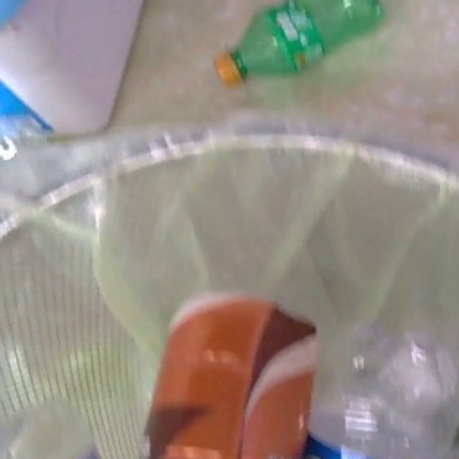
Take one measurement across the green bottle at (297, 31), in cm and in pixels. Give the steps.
Actual size ≈ 5.8 cm
Edges: (281, 2), (315, 62)
Size in the image = √((315 − 281)² + (62 − 2)²) = 69 px
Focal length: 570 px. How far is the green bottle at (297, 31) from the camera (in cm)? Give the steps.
Depth = focal length × actual size ÷ size in the image = 570 × 5.8 ÷ 69 = 47.9 cm
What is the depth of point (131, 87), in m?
0.580
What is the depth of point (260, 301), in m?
0.211
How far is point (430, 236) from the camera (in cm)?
17.7
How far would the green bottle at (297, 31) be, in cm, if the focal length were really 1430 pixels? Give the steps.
Depth = focal length × actual size ÷ size in the image = 1430 × 5.8 ÷ 69 = 120.2 cm
